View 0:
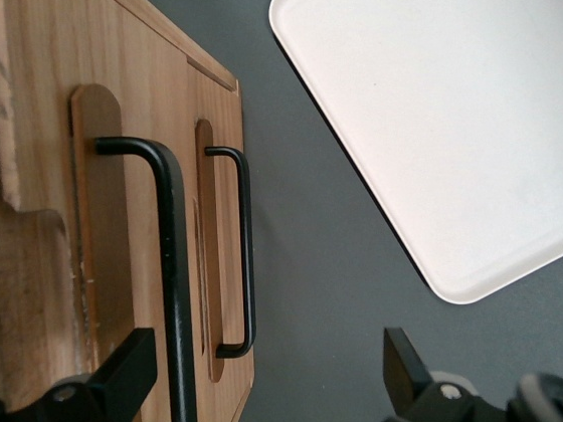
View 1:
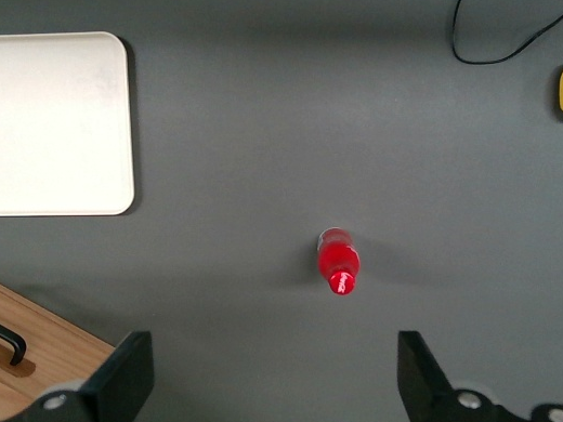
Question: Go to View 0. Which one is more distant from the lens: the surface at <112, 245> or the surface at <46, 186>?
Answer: the surface at <112, 245>

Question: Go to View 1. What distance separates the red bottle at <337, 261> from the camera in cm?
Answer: about 47.5 cm

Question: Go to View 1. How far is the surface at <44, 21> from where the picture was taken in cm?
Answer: about 61.0 cm

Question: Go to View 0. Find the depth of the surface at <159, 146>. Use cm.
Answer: about 15.3 cm

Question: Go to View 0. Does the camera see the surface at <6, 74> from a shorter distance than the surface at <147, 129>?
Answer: yes

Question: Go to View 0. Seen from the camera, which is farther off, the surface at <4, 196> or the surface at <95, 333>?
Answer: the surface at <95, 333>

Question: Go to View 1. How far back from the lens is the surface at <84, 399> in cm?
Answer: about 11.0 cm

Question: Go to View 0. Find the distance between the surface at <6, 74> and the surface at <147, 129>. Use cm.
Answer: about 8.6 cm

